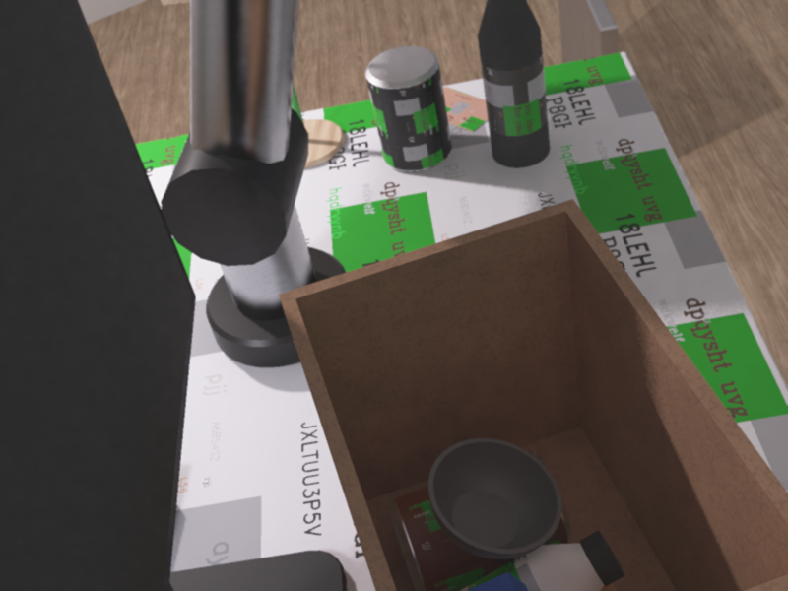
**Question:** Distance of the spot at pixel <284, 494> relative to the can at <410, 108>?
**Answer:** ~41.7cm

**Question:** what's the real distance the spot at pixel <391, 327> to the spot at pixel <535, 79>
**Answer:** ~41.6cm

**Question:** How far is the spot at pixel <475, 31> from the bowl at <493, 498>?
**Answer:** ~213.8cm

